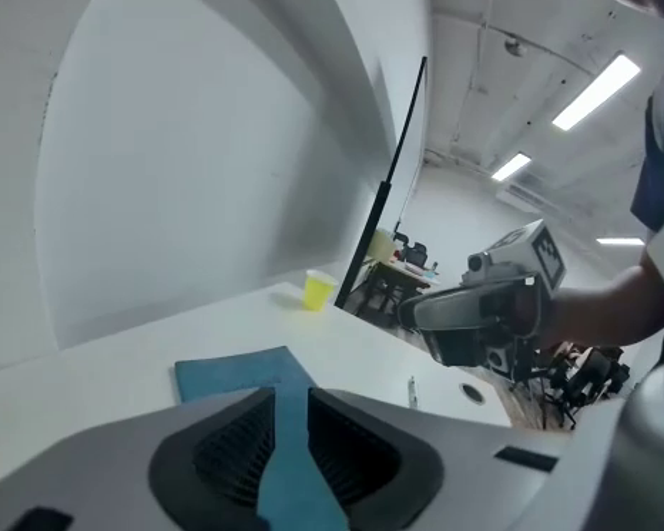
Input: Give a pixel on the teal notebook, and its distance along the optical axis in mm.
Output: [234, 373], 207 millimetres
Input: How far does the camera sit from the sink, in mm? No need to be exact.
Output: Sink not visible
